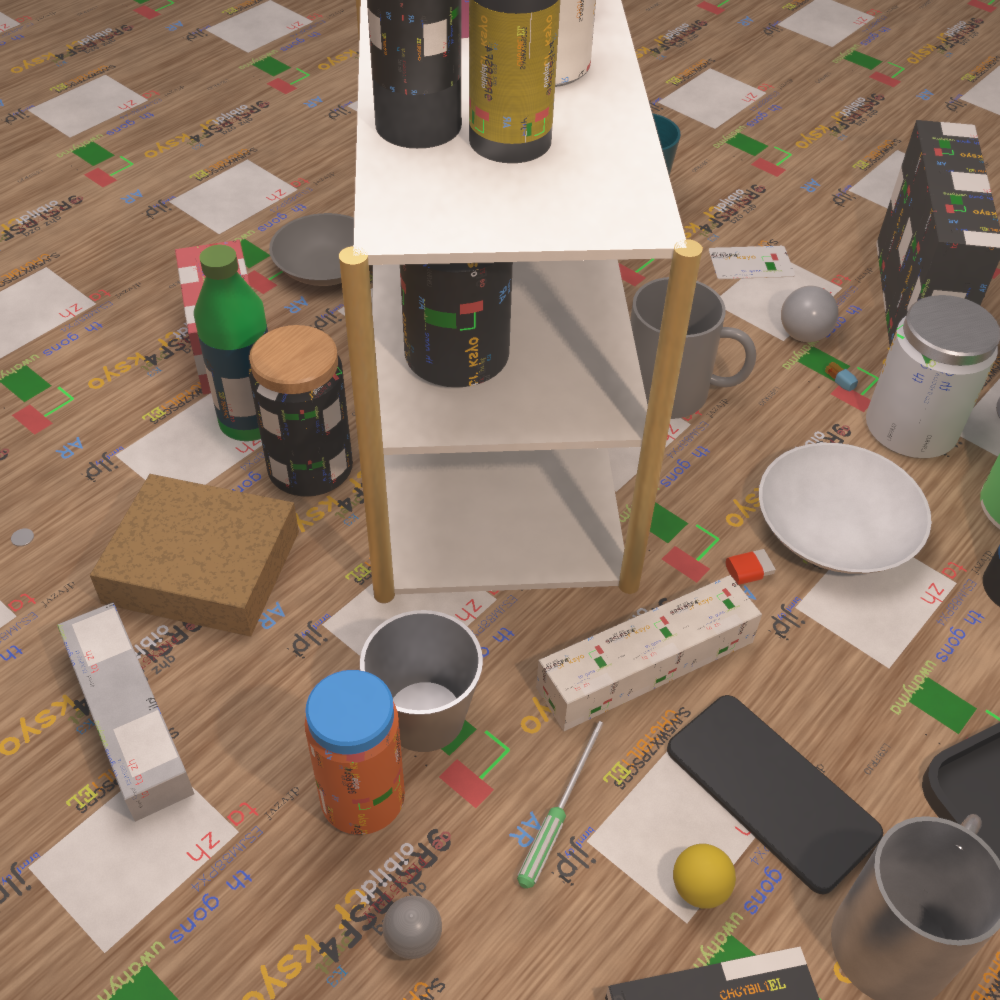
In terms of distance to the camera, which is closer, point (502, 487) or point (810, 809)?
point (810, 809)

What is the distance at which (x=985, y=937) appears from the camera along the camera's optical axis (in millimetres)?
691

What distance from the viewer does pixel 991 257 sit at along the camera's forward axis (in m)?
1.07

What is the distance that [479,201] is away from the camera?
754mm

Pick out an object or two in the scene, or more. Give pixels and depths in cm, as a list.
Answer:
- box (938, 222): 108.0 cm
- ball (704, 876): 78.7 cm

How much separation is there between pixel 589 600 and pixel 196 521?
1.101 feet

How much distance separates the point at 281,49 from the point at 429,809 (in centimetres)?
111.4

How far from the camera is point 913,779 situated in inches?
34.71

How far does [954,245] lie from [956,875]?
0.57m

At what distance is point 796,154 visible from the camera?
4.677ft

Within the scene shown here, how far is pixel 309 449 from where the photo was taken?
999 mm

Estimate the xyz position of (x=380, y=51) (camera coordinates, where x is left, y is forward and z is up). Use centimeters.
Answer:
(7.6, 74.8, 28.7)

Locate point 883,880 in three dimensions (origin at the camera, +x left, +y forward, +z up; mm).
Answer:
(-265, 808, -263)

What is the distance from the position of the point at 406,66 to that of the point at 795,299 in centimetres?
55.7

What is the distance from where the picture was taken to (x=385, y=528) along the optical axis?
0.91m

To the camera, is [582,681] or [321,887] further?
[582,681]

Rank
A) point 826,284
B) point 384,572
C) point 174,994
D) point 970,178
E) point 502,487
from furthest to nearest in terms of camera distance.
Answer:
1. point 826,284
2. point 970,178
3. point 502,487
4. point 384,572
5. point 174,994

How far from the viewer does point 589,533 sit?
102.1cm
